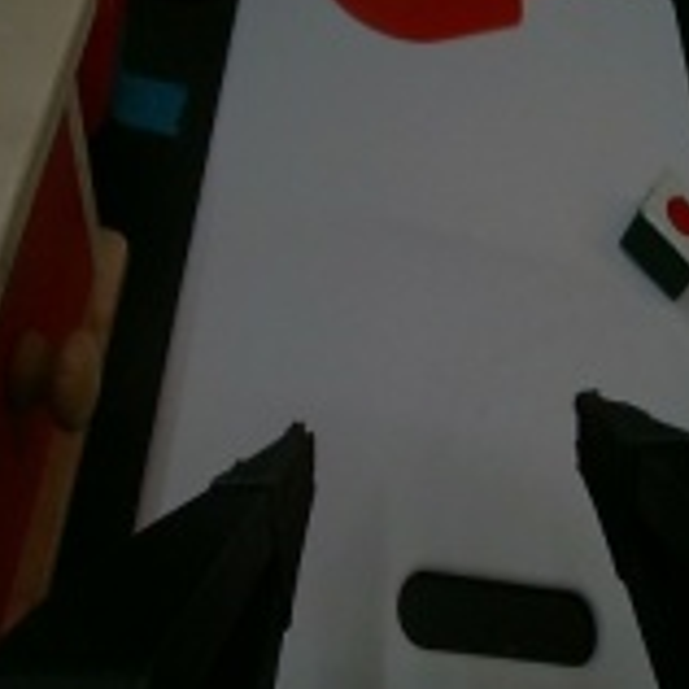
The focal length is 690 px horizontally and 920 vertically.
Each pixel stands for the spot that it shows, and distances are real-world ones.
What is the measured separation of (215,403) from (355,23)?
0.191 metres

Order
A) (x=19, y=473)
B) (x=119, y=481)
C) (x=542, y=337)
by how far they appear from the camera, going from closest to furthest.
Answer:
(x=19, y=473)
(x=119, y=481)
(x=542, y=337)

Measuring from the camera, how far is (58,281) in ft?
0.794

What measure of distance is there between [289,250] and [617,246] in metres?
0.174

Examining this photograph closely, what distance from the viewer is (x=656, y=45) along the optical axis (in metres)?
0.431

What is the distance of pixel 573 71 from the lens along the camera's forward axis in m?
0.403

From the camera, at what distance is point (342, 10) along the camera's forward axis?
15.21 inches

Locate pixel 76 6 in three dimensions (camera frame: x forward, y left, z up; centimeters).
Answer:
(20.1, 7.5, 7.1)

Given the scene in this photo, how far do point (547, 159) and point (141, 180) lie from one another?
21.0 cm

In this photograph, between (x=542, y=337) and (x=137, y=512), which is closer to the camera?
(x=137, y=512)

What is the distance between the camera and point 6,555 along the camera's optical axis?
0.748 ft

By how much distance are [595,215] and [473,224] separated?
74mm

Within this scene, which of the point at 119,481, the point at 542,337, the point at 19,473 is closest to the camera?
the point at 19,473

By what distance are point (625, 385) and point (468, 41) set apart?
0.590 ft

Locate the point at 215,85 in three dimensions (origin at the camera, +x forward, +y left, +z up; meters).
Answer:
(0.351, 0.063, 0.098)

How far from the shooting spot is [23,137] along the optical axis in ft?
0.593

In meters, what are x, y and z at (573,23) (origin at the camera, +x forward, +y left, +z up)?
(0.421, -0.146, 0.155)

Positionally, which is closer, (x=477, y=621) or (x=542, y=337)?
(x=477, y=621)

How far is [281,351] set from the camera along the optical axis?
298mm

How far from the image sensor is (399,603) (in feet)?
0.866

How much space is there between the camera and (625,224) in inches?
14.19

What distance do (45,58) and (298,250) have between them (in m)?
0.143
